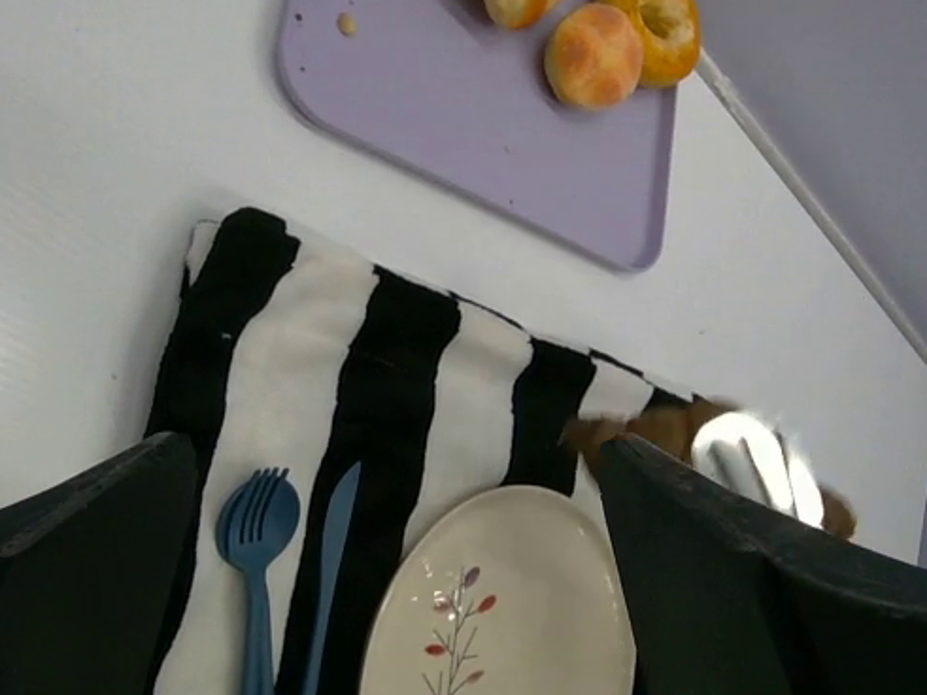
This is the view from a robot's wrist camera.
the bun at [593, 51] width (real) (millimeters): 63
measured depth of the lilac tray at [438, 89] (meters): 0.43
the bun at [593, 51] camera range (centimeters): 46
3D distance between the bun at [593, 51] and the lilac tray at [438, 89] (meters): 0.11
